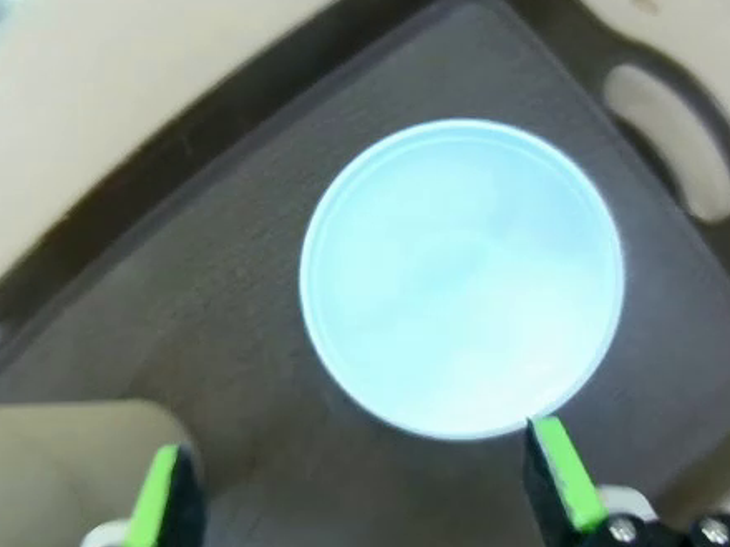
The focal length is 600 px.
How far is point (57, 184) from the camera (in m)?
0.284
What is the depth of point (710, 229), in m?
0.256
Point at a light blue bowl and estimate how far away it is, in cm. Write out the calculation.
Pixel: (462, 279)
Opposite edges: (299, 279), (622, 279)
Apparent size = 622 - 299 = 323 px
Real size ≈ 11.4 cm
Depth = focal length * real size / apparent size = 600 * 11.4 / 323 = 21.2 cm
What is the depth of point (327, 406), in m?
0.259
